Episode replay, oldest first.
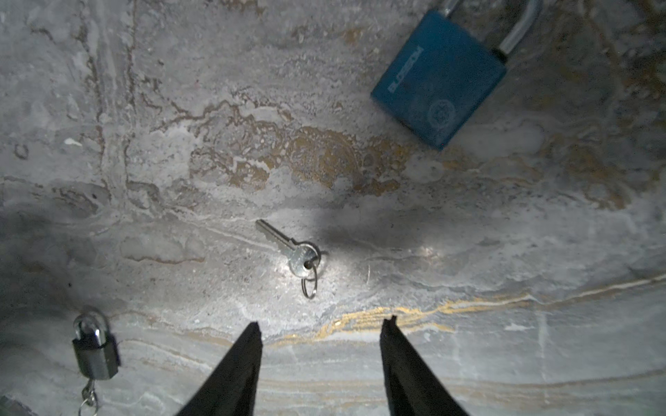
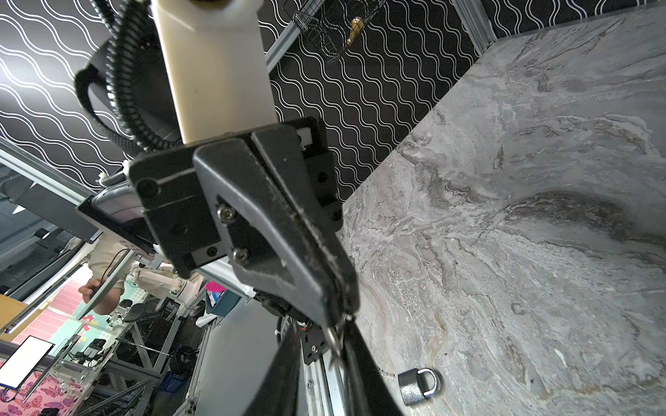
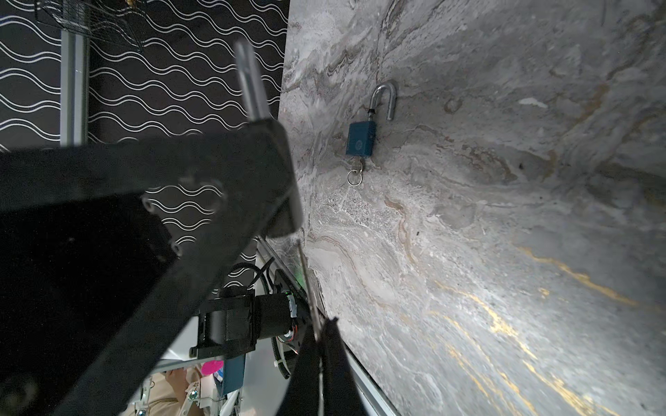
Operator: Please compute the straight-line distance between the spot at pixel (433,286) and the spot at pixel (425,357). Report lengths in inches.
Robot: about 2.1 inches
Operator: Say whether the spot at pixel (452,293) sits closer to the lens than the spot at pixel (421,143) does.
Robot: yes
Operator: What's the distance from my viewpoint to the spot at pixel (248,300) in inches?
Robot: about 13.7 inches
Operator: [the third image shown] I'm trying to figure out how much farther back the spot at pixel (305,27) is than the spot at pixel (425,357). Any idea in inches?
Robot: about 10.6 inches
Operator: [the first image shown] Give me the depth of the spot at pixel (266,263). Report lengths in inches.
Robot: about 5.5 inches
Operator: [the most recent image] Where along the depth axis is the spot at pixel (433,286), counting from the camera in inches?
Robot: about 7.2 inches
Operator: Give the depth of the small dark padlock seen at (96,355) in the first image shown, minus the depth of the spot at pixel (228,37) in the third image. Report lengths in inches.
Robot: -15.1 inches
